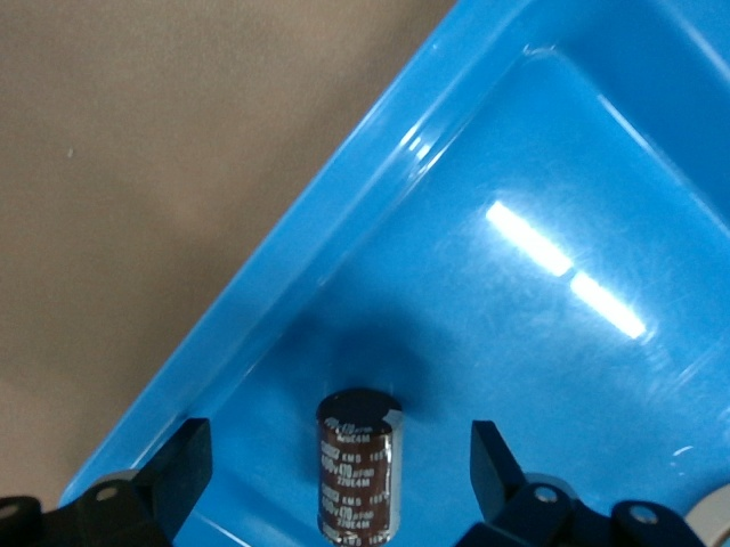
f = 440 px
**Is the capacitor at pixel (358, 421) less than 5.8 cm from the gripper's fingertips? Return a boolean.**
True

